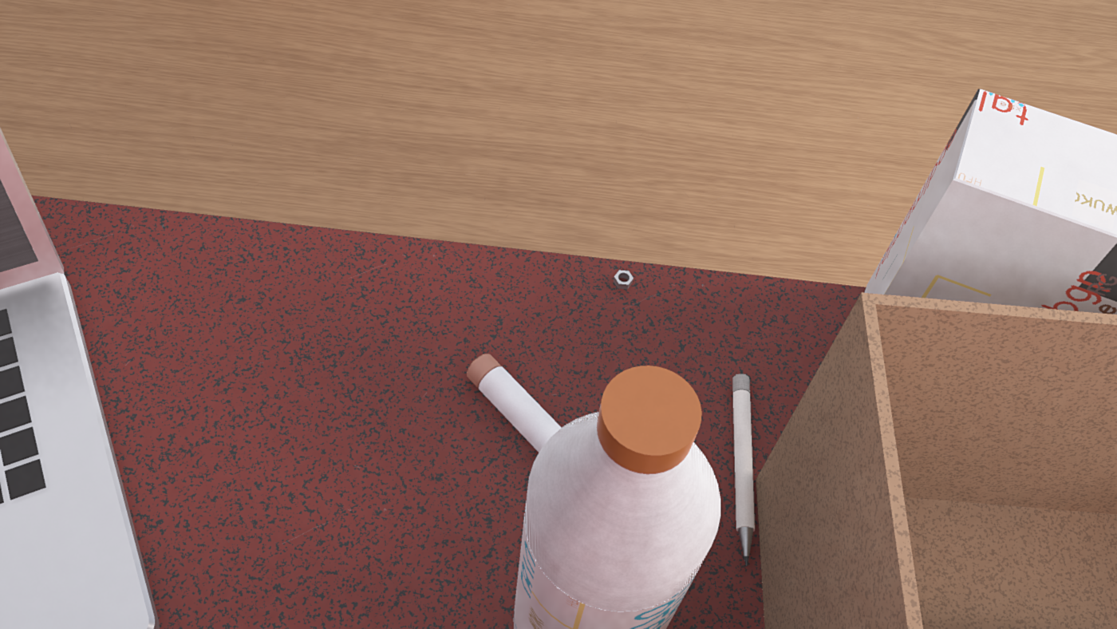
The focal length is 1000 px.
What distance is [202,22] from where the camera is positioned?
193.7cm

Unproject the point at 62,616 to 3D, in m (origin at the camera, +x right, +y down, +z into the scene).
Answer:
(-0.221, 0.134, 0.444)

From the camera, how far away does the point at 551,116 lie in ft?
6.11

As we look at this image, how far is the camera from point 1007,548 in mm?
504

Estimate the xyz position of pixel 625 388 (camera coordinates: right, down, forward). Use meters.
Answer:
(0.020, 0.022, 0.299)

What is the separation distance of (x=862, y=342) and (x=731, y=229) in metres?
1.39

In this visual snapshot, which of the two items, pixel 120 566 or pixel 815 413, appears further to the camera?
pixel 120 566

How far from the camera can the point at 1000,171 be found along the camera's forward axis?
1.420 feet

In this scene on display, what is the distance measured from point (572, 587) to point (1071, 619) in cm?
29.0

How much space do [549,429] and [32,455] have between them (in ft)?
0.83

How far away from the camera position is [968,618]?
48.2 centimetres

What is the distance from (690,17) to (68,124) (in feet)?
3.95

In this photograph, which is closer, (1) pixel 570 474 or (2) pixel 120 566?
(1) pixel 570 474

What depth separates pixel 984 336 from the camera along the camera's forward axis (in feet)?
1.27

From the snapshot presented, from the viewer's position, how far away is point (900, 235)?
0.53m

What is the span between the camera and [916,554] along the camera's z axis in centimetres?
49.9

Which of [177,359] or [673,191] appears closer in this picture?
[177,359]
